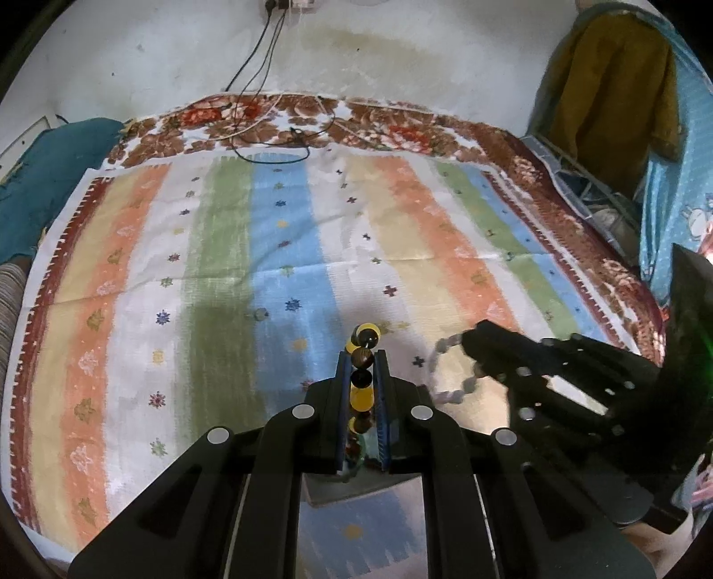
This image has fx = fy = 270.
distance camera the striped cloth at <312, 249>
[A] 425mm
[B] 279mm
[A] 425mm
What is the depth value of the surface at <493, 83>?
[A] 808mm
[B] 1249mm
[A] 808mm
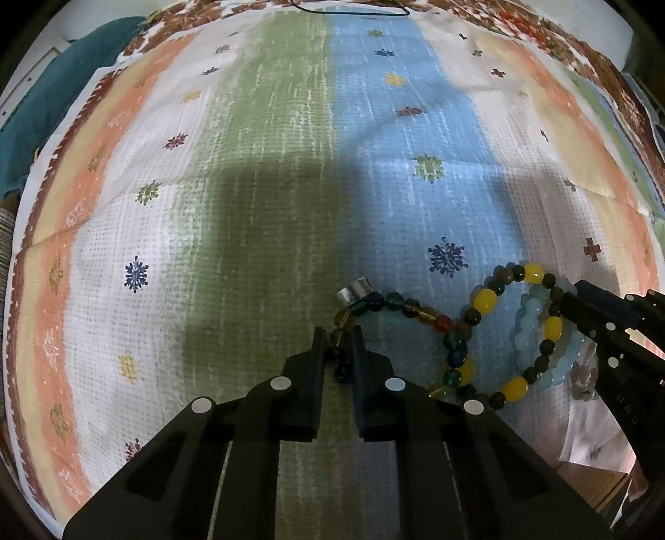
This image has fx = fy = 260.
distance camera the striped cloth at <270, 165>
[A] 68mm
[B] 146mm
[B] 146mm
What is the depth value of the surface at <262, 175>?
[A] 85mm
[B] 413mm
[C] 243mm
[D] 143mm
[D] 143mm
